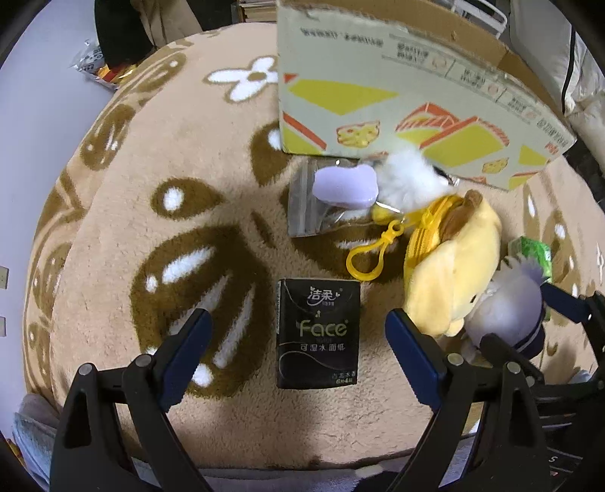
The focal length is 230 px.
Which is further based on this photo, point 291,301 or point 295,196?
point 295,196

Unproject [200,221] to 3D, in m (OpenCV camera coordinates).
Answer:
(-0.068, -0.018, 0.149)

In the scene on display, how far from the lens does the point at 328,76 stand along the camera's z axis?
92 millimetres

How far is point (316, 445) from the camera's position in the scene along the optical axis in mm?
120

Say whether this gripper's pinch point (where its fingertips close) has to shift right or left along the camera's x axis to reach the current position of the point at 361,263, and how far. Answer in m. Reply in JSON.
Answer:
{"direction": "right", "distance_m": 0.042}

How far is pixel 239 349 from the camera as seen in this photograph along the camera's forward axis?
137 millimetres

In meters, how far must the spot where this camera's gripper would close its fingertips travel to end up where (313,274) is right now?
0.026

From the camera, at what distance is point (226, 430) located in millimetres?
122

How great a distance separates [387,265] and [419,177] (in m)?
0.062

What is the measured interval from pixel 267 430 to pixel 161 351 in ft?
0.348

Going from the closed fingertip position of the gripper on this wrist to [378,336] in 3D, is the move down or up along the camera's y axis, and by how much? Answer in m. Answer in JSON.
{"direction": "down", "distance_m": 0.023}

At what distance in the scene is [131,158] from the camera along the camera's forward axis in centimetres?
16.8

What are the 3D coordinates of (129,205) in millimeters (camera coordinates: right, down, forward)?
(-140, -34, 154)

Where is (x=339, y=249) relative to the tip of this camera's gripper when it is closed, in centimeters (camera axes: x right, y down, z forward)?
(2.7, -3.3, 2.2)

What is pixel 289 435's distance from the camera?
0.122 m

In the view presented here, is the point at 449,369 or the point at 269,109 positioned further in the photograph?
the point at 269,109

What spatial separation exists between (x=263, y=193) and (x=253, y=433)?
17.0 cm

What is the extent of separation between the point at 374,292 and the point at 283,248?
66mm

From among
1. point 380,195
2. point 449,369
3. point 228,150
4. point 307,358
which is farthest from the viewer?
point 228,150

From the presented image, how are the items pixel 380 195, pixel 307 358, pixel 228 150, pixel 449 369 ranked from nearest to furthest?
pixel 449 369, pixel 307 358, pixel 380 195, pixel 228 150

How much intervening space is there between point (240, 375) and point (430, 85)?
0.671 ft

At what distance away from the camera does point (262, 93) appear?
0.181 metres

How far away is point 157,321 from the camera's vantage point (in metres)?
0.135

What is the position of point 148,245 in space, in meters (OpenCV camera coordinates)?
(-0.111, -0.001, 0.146)

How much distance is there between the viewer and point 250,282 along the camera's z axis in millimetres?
145

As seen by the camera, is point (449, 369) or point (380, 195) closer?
point (449, 369)
